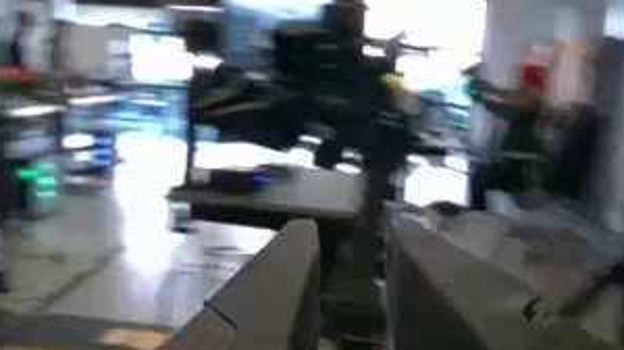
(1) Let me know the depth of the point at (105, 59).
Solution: 560.1 cm, roughly.
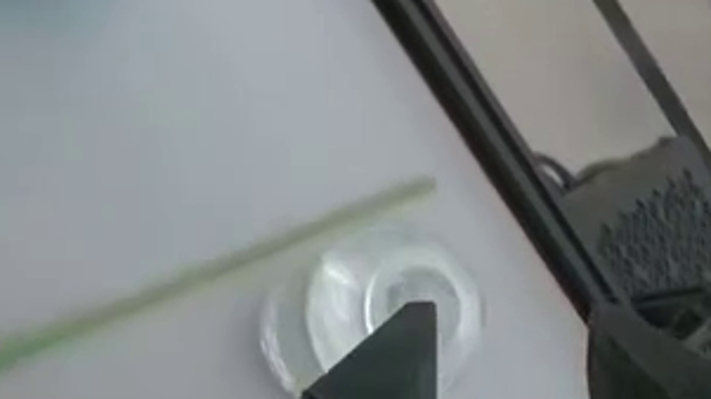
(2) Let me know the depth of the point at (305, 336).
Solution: 33.7 cm, roughly.
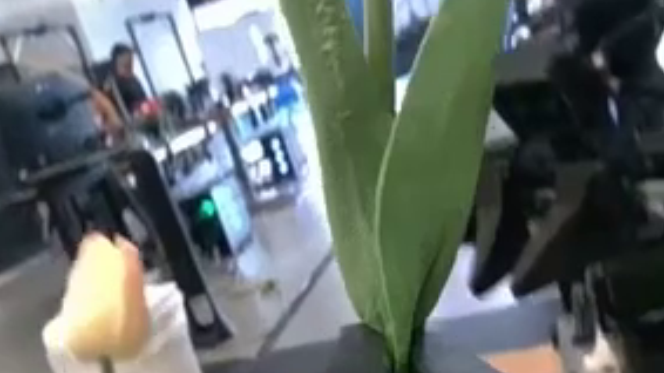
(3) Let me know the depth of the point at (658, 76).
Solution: 43.3 cm, roughly.
